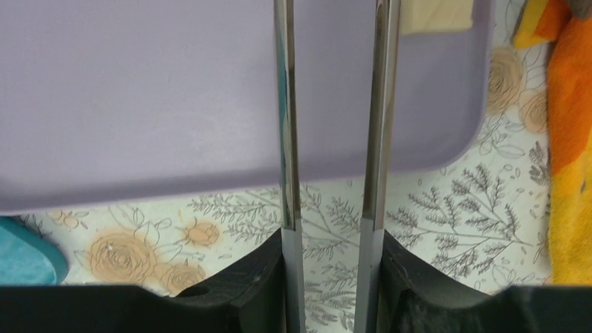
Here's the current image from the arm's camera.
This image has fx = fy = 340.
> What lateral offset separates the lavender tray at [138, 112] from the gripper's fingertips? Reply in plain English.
For the lavender tray: 10.8 cm to the left.
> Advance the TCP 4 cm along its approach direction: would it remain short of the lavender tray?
yes
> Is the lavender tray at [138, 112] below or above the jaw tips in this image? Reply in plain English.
In the image, the lavender tray at [138, 112] is above the jaw tips.
